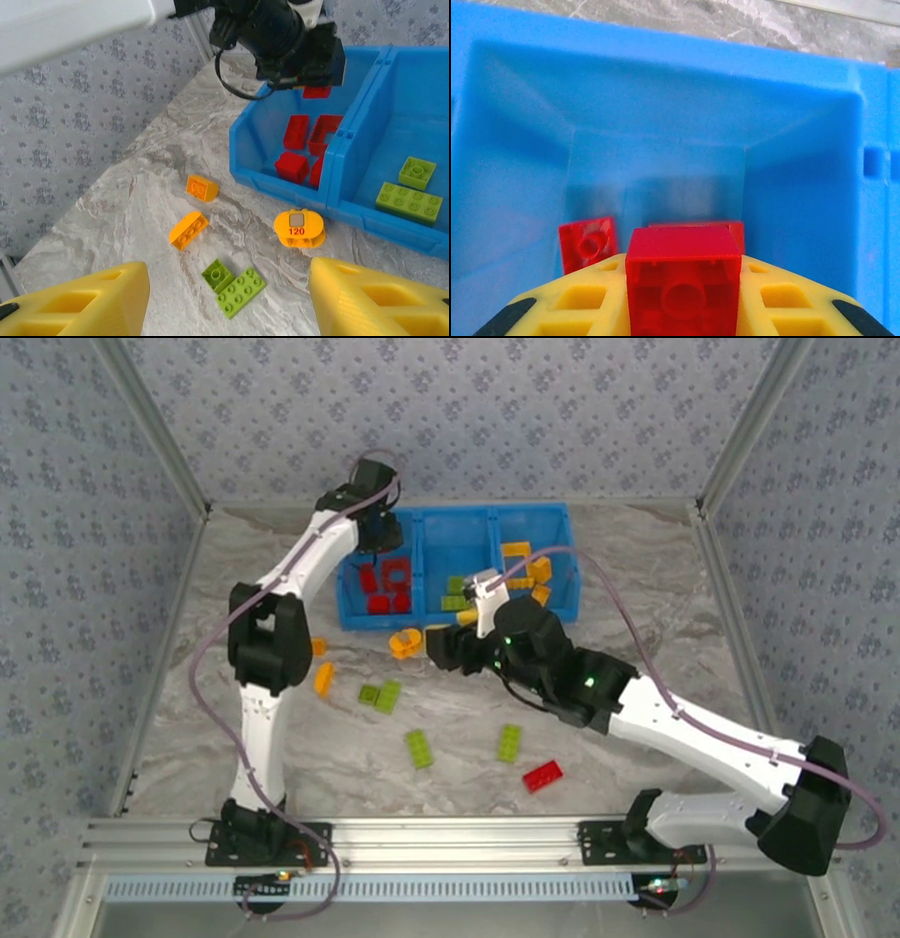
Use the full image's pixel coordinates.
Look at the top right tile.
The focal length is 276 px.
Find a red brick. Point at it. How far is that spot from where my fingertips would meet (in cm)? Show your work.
Where the fingertips would meet: pixel (682, 271), depth ~ 9.3 cm
Red brick: pixel (684, 253), depth ~ 8.7 cm
Forward = object depth - fingertip depth = 8.7 - 9.3 = -0.6 cm
Right of the fingertips ~ 0.0 cm
Down from the fingertips ~ -0.8 cm
Total distance = sqrt(forward**2 + right**2 + down**2) = sqrt((-0.6)**2 + 0.0**2 + (-0.8)**2) = 1.0 cm
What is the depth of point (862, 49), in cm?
22.8
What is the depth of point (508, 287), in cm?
12.0
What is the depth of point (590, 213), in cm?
18.5
